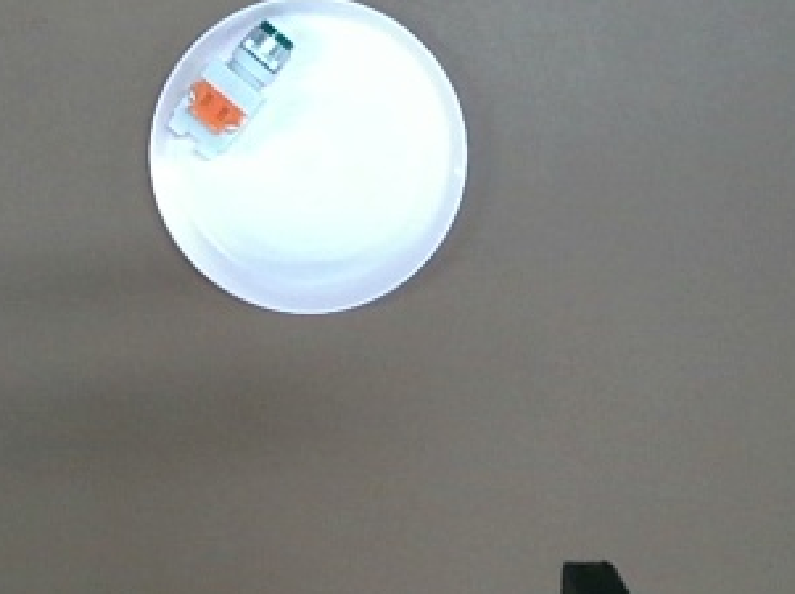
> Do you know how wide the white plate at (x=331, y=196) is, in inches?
roughly 7 inches
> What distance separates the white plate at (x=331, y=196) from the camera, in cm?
roughly 61 centimeters
